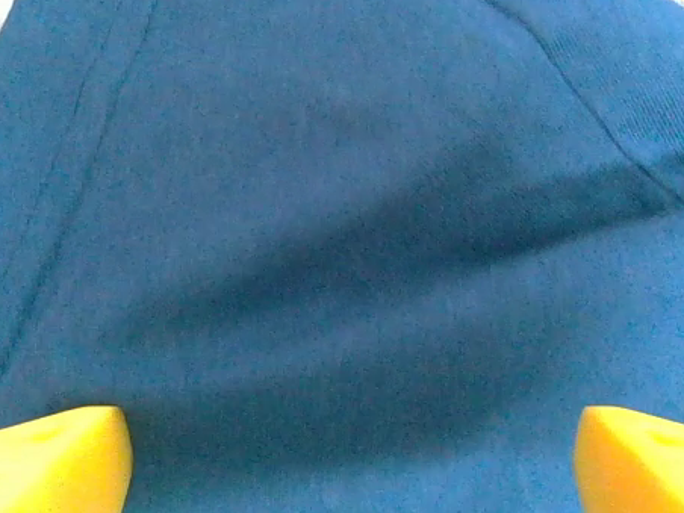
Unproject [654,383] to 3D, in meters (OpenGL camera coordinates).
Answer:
(0.060, -0.025, -0.116)

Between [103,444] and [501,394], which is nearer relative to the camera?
[103,444]

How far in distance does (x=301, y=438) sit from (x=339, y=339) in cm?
1.9

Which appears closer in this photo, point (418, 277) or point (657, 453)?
point (657, 453)

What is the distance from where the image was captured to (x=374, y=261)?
11.4 cm

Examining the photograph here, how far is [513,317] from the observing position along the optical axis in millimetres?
113

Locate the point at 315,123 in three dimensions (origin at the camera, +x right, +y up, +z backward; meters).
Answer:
(-0.005, 0.026, -0.114)

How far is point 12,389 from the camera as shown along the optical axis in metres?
0.11

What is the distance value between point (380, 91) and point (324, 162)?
0.02 m

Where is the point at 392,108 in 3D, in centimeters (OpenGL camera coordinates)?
(1.0, 2.9, -11.4)

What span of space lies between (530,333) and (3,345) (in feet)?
0.32

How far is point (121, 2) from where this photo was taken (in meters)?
0.11

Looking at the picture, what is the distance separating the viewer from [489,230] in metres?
0.12

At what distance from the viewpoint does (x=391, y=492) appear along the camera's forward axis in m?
0.11

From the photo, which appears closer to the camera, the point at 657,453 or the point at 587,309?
the point at 657,453

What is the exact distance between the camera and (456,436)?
11.4 cm

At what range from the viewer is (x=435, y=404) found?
0.369 feet

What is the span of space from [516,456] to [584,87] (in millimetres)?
74

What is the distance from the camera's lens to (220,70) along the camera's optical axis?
0.11 metres

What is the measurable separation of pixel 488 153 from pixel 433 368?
0.04 m

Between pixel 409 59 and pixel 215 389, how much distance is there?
73 mm
